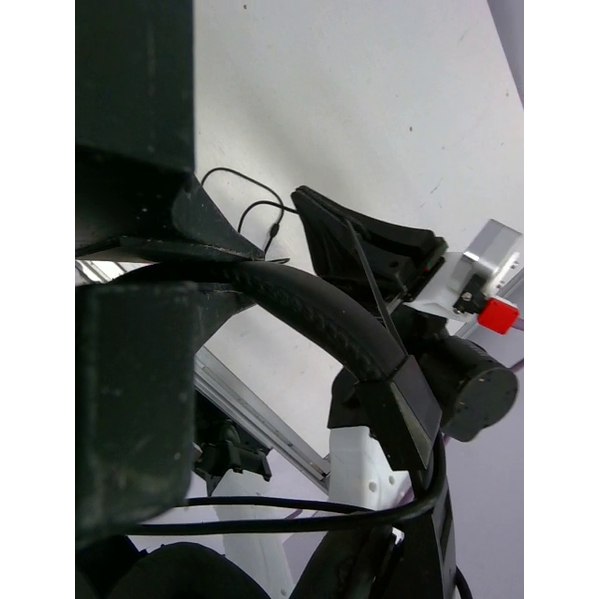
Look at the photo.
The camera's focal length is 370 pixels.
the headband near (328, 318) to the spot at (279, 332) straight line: 52.1 centimetres.
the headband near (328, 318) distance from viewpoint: 9.8 centimetres.
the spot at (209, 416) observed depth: 60.4 centimetres.
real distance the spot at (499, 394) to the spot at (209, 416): 46.1 centimetres.
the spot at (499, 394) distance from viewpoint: 27.5 centimetres.
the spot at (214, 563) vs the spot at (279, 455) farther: The spot at (279, 455).
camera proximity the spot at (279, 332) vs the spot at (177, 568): The spot at (177, 568).
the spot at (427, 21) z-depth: 55.7 centimetres.
